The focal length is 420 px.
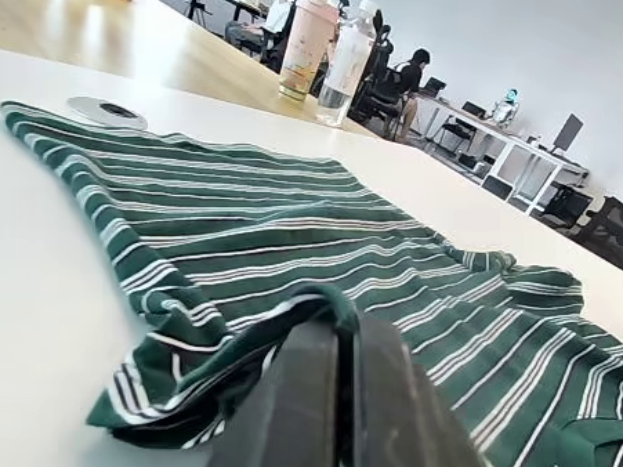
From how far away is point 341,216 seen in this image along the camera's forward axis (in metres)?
0.345

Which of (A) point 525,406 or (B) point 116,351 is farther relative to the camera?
(A) point 525,406

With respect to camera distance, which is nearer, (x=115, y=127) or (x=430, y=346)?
(x=430, y=346)

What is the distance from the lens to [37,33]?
504 millimetres

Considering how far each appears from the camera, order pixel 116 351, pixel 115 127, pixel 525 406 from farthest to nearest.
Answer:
pixel 115 127 > pixel 525 406 > pixel 116 351

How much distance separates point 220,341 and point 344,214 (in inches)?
7.87

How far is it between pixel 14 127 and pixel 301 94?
0.639 m

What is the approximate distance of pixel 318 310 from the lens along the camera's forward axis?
0.091 meters

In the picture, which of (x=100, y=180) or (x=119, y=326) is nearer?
(x=119, y=326)

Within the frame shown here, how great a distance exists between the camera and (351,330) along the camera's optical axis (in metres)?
0.083

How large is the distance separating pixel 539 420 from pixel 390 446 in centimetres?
20.4

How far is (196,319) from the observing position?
17.2 cm

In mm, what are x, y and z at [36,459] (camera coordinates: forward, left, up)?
(117, 78, -64)

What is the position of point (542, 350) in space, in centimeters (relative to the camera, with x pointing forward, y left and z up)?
(28.5, -16.6, -8.3)

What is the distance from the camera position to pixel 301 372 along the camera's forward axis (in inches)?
2.75

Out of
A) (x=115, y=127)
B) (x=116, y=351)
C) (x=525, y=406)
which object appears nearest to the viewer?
(x=116, y=351)

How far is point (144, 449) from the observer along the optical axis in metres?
0.129

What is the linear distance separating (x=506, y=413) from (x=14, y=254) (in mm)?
245

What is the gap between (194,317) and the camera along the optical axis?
0.173 meters

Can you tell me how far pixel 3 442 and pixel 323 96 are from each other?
759mm

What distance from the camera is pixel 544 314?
0.347 m

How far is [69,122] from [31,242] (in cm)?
14.5

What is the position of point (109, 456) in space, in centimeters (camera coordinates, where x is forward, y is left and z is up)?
(12.4, 6.1, -6.8)
